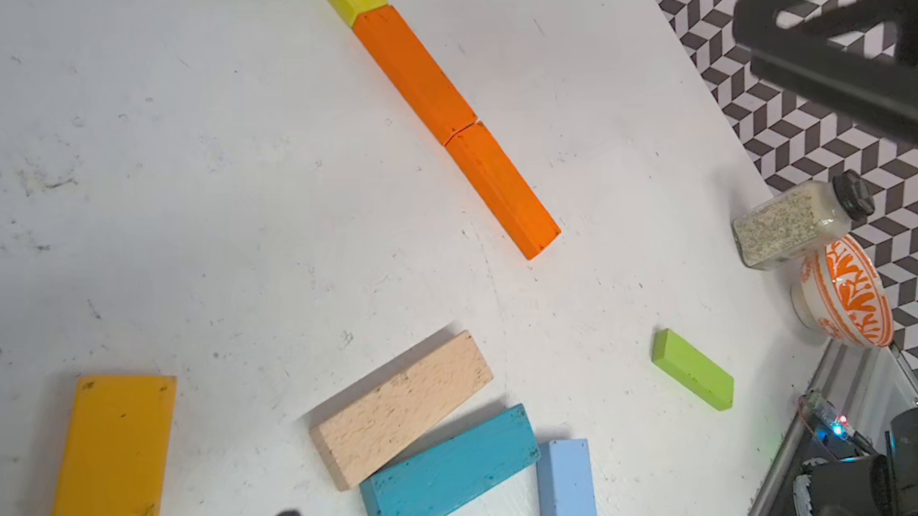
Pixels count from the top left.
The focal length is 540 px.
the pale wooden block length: 9 cm
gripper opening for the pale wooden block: 3 cm
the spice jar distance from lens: 47 cm
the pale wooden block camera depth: 26 cm
